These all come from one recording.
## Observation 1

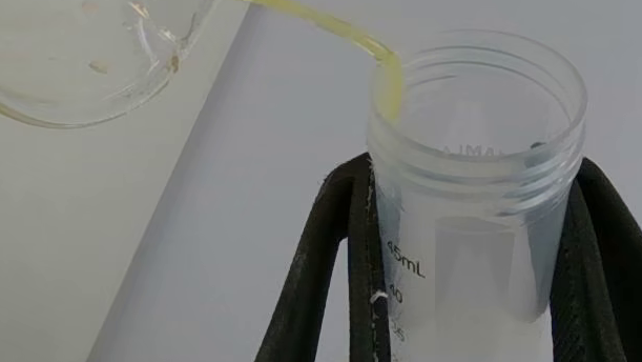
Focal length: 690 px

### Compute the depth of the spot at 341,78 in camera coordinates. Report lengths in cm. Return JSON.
{"value_cm": 37.9}

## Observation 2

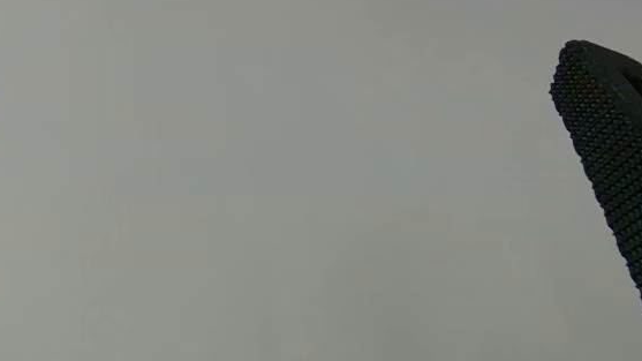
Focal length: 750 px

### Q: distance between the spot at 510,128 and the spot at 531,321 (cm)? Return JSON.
{"value_cm": 10.0}

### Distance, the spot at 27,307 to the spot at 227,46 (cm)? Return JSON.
{"value_cm": 16.8}

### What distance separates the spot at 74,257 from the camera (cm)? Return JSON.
{"value_cm": 26.5}

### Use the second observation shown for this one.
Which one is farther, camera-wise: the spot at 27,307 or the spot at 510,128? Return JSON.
{"value": "spot at 510,128"}

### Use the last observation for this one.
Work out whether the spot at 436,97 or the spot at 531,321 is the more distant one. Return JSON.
{"value": "spot at 436,97"}

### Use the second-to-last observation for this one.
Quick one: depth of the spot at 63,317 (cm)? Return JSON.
{"value_cm": 32.5}

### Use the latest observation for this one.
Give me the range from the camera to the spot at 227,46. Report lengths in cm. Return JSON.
{"value_cm": 36.4}

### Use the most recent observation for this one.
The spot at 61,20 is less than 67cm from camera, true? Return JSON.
{"value": true}

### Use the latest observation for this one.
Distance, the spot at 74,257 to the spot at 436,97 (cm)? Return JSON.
{"value_cm": 17.8}

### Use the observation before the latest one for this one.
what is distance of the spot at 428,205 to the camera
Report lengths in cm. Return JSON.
{"value_cm": 14.4}

